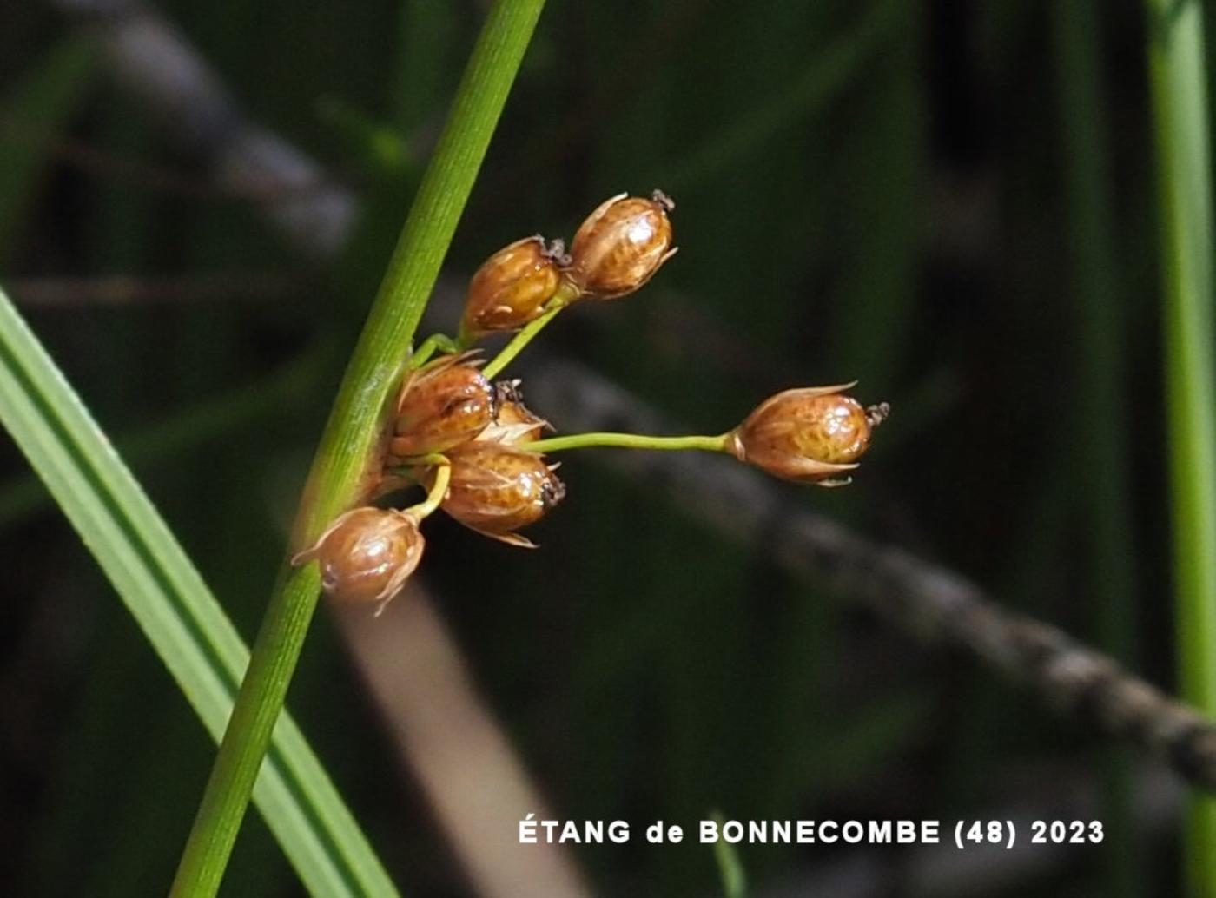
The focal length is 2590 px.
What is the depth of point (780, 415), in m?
0.053
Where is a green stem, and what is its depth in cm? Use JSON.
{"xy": [626, 443], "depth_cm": 5.0}
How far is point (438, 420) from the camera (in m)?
0.048
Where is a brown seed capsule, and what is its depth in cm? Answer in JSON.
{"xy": [808, 434], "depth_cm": 5.3}
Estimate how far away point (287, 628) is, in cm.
4.7
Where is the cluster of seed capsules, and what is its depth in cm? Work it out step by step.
Position in the image: (511, 439)
Endpoints: (292, 560), (851, 386)
Size in the image = √((851 − 292)² + (560 − 386)²) = 585 px
Physical size ≈ 1.1 cm
Distance from the camera = focal length × physical size ÷ size in the image = 2590 × 1.1 ÷ 585 = 4.9 cm
